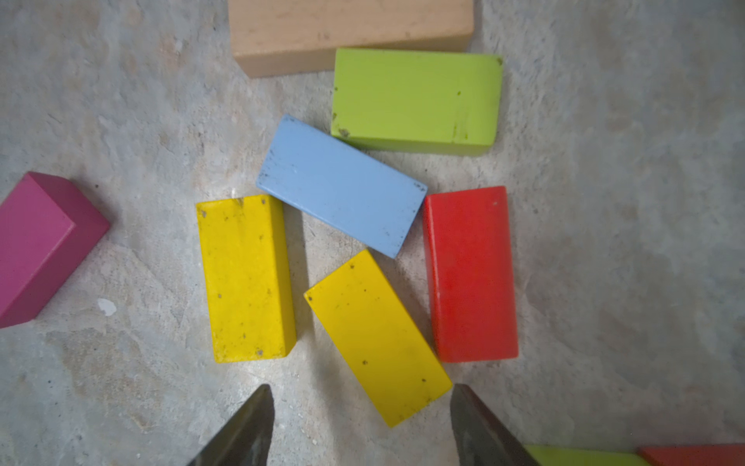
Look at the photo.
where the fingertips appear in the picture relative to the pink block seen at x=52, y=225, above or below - Below
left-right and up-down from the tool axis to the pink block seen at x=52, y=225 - Left: 12.7 cm; up: 4.7 cm
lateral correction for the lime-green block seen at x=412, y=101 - Right
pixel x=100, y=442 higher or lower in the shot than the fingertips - Lower
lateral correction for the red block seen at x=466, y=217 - Right
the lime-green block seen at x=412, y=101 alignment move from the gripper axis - Right: 1.8 cm; up: 8.9 cm
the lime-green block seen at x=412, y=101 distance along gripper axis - 4.7 cm
